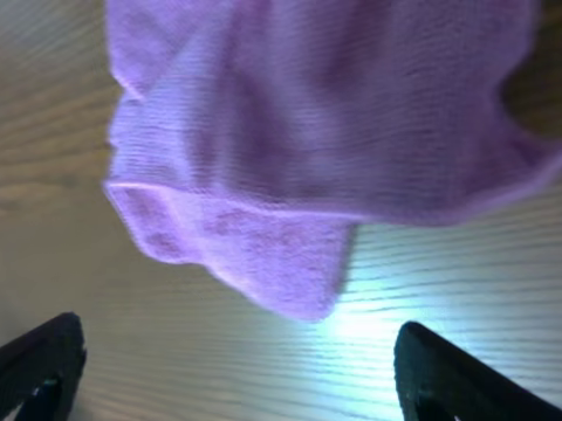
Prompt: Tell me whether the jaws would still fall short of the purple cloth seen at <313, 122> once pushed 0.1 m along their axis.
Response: no

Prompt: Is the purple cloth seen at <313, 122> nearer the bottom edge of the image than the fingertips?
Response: no

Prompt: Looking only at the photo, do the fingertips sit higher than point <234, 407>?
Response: yes

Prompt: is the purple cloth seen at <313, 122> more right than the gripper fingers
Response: yes

